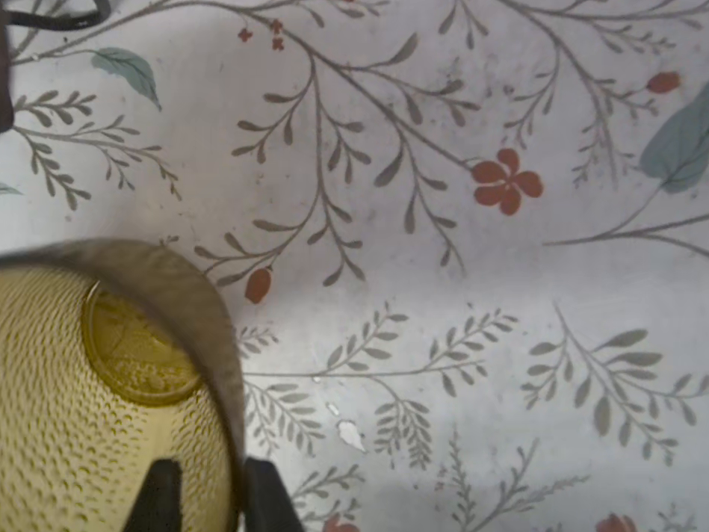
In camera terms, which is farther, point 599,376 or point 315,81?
point 599,376

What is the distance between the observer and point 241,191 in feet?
0.51

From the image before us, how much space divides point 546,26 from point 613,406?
10.7 cm

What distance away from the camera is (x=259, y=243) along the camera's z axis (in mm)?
159

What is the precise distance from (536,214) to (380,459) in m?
0.09

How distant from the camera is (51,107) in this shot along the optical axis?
0.466 ft

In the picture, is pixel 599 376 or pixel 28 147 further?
pixel 599 376

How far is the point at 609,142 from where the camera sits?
0.17m

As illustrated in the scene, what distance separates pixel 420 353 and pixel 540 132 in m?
0.07

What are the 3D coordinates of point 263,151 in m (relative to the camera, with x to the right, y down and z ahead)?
(-0.029, -0.034, 0.155)

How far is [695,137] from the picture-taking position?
0.17m

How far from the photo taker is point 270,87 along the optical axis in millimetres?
152

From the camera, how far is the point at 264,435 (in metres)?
0.17

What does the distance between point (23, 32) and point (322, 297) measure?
0.13 metres

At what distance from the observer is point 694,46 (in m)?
0.17

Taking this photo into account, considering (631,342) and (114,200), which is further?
(631,342)

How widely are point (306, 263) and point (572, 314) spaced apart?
3.12 inches

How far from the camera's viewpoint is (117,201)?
15.0 cm

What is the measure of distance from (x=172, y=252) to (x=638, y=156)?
0.14 metres

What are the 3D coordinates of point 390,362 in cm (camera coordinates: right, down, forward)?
(0.9, 2.8, 17.0)

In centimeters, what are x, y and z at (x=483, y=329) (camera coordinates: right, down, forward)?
(3.6, 1.7, 17.3)
